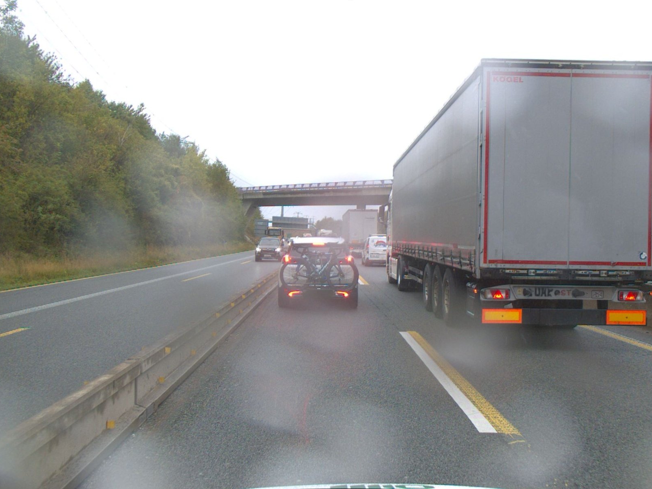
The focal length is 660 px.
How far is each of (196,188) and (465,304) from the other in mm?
67911

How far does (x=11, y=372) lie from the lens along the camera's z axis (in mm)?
7465

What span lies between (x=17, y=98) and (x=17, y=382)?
34.2 meters

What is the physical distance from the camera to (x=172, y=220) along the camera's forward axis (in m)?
52.7

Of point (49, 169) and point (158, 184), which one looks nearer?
point (49, 169)

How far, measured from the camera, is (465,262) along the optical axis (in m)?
9.18

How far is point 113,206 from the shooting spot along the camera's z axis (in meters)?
38.3

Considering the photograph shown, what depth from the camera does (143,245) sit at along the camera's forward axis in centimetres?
4663

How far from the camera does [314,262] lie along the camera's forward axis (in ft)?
45.0

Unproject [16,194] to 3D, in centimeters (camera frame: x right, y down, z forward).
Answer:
(-1225, -188, 2644)

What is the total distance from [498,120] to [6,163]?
83.5 ft

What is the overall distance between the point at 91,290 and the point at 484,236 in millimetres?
13124

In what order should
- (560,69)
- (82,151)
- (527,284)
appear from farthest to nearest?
(82,151) → (527,284) → (560,69)

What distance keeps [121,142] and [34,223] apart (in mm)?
27932

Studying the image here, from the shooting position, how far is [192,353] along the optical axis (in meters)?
7.75

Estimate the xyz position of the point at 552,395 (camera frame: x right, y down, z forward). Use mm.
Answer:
(2302, 1460, 6608)

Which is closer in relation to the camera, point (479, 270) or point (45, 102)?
point (479, 270)

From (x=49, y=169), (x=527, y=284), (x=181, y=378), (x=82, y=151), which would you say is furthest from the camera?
(x=82, y=151)

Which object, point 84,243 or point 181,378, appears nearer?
point 181,378

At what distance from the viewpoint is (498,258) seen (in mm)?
9014

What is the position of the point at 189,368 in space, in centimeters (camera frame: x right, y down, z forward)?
(-149, 129, 724)

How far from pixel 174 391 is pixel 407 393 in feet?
7.54

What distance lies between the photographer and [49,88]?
39.2m
